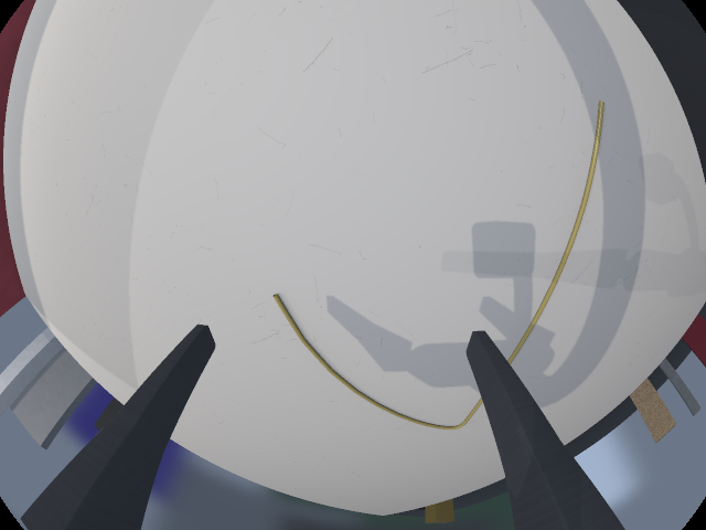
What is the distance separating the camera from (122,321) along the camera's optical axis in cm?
23.8

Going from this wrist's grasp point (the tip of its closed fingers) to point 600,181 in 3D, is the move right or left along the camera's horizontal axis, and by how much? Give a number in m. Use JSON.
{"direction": "right", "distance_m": 0.182}

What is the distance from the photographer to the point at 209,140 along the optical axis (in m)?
0.140

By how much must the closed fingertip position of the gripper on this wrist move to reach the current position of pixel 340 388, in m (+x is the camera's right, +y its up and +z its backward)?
(-0.005, -0.085, -0.130)

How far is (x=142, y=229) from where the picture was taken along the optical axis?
0.175 meters

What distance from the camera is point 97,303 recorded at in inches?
9.22

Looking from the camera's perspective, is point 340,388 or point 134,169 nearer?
point 134,169

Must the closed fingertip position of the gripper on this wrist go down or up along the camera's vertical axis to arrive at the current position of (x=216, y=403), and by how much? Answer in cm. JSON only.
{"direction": "down", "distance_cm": 15.0}

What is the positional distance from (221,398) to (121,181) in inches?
10.41

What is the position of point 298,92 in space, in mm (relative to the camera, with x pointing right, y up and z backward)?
(-31, 98, -125)

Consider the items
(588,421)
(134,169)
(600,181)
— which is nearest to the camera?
(600,181)

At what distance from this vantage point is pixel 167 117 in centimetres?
13.3

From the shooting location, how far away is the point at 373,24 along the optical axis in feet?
0.336

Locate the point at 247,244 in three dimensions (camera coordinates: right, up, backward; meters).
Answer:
(-0.072, 0.014, -0.171)

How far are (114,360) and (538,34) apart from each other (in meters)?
0.640

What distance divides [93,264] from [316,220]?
29.2cm

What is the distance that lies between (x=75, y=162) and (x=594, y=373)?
630 millimetres

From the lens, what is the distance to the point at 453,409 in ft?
0.757

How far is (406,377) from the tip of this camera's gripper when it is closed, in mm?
144

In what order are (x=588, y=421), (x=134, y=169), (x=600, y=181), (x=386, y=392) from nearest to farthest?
(x=600, y=181) → (x=134, y=169) → (x=386, y=392) → (x=588, y=421)

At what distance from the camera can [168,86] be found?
12.2 centimetres

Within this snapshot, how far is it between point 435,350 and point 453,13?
0.770ft

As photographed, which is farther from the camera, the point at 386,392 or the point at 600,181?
the point at 386,392

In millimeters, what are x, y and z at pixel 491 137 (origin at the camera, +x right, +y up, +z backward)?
(79, 73, -124)

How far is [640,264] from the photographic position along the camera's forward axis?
13.9 centimetres

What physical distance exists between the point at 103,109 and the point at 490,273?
348 millimetres
